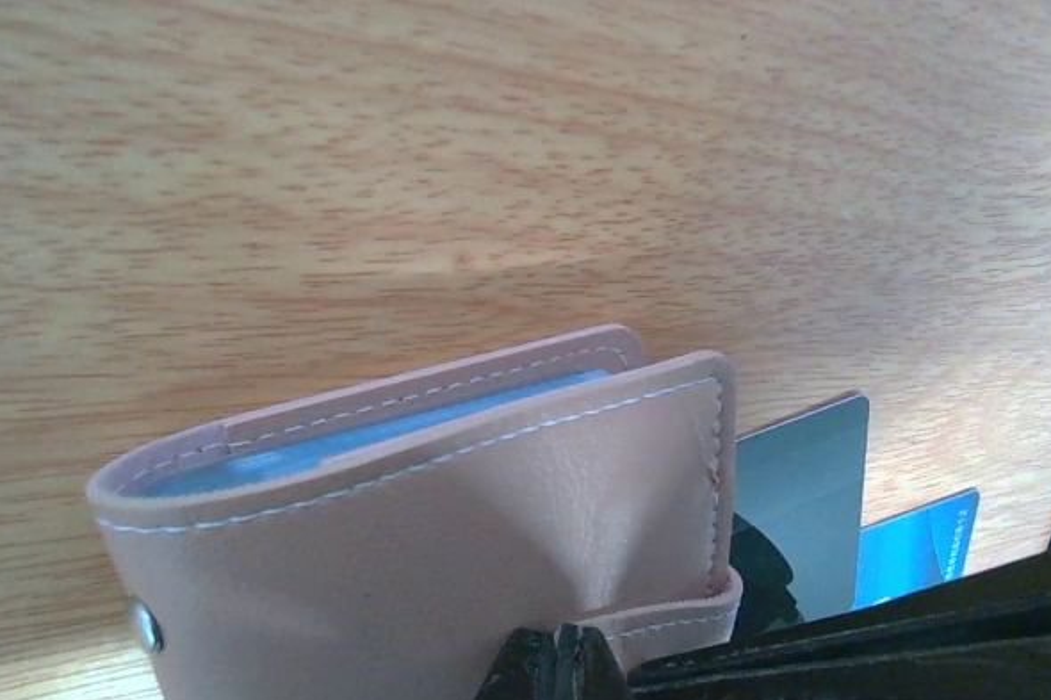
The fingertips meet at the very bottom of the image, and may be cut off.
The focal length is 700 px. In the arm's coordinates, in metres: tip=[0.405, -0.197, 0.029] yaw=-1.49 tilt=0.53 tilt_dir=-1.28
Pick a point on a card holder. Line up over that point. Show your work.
Card holder: pixel (335, 554)
Going straight down, the gripper lands at: (552, 665)
Offset right in the picture: about -0.026 m
Offset up in the picture: about 0.023 m
Picture right, in the arm's axes = (cos(yaw), sin(yaw)) = (cos(-1.49), sin(-1.49)) = (0.081, -0.997)
Picture up, in the arm's axes = (-sin(yaw), cos(yaw)) = (0.997, 0.081)
Move = offset right * picture right + offset up * picture up = -0.026 * (0.081, -0.997) + 0.023 * (0.997, 0.081) = (0.021, 0.028) m
New position = tip + move = (0.405, -0.197) + (0.021, 0.028) = (0.426, -0.169) m
Distance to move = sqrt(0.021^2 + 0.028^2) = 0.035 m
Already lined up (within 0.02 m)? 0.035 >= 0.02, so no
